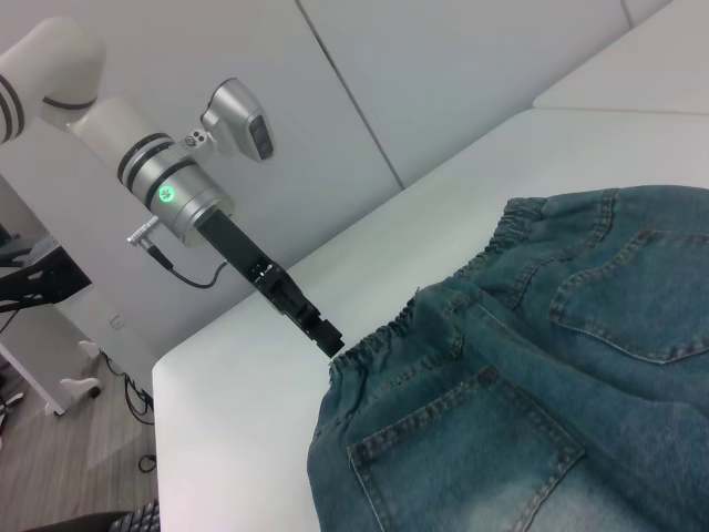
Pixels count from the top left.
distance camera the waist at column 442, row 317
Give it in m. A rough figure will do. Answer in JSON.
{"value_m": 0.49}

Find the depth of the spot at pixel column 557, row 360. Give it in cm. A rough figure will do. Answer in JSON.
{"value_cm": 38}

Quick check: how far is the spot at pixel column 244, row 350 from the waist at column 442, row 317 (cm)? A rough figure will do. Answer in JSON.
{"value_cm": 28}

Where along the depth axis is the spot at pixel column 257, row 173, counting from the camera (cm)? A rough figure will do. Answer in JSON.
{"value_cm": 78}

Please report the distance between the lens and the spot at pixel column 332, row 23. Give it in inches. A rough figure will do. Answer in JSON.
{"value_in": 30}

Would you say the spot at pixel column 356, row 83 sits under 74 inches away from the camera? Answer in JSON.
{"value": true}

